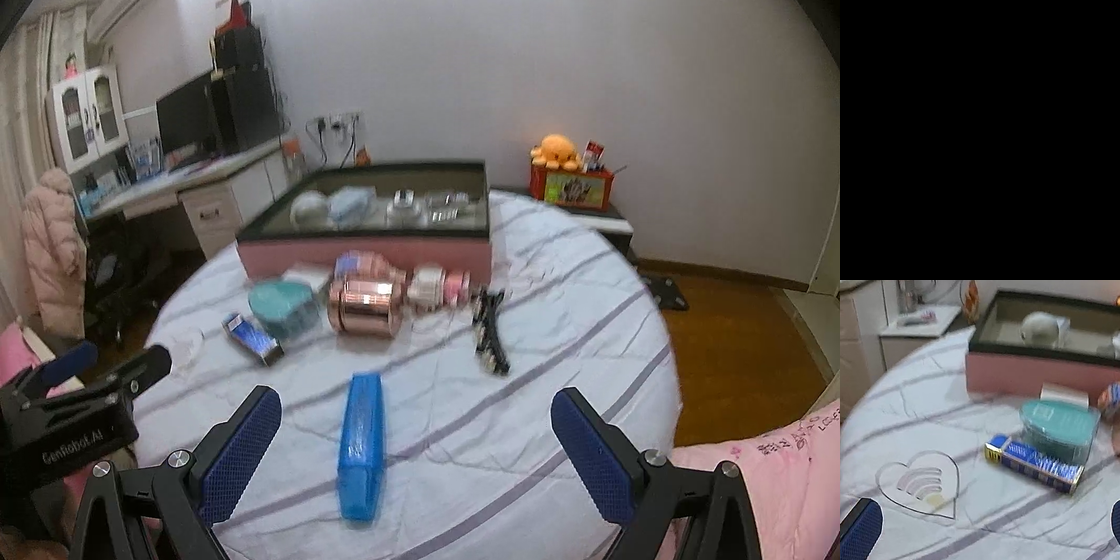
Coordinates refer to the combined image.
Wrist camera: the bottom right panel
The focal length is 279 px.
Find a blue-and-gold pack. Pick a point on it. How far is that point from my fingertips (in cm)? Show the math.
Where the fingertips would meet: at (993, 492), depth: about 13.1 cm
Blue-and-gold pack: at (1034, 465), depth: about 20.8 cm
Ahead = object depth - fingertip depth = 20.8 - 13.1 = 7.7 cm
Right of the fingertips: about 3.1 cm
Down from the fingertips: about 0.0 cm
Total distance = sqrt(ahead^2 + right^2 + down^2) = sqrt(7.7^2 + 3.1^2 + 0.0^2) = 8.3 cm
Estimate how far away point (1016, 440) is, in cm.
24.5
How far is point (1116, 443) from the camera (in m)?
0.234
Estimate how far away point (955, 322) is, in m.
1.280
